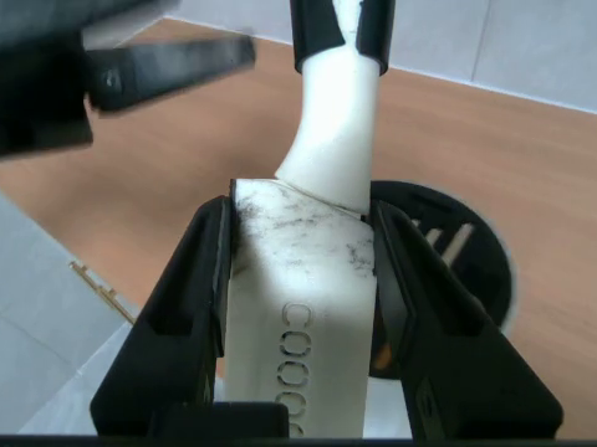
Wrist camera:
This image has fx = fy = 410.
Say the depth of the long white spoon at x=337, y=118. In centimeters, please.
13.9 cm

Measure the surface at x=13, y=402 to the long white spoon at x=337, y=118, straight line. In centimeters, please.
135.6 cm

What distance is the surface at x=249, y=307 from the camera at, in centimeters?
13.2 cm

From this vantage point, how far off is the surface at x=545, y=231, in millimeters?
512 mm

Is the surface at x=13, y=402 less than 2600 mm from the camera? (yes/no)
yes

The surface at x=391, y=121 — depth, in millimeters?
689 mm

